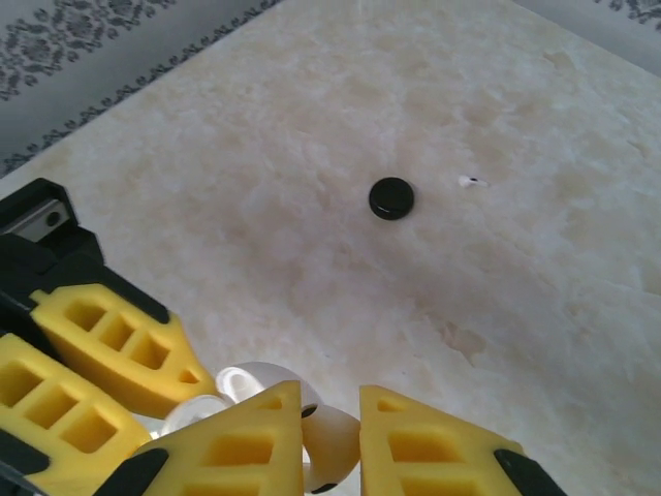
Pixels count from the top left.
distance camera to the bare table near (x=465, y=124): 48.5 centimetres
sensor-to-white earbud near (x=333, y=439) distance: 9.1 centimetres
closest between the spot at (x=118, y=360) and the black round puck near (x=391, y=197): the spot at (x=118, y=360)
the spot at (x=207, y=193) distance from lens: 46.9 centimetres
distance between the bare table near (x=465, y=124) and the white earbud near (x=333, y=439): 46.8 centimetres
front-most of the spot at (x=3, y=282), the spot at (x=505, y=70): the spot at (x=3, y=282)
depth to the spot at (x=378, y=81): 52.6 centimetres
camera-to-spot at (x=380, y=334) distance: 38.6 centimetres
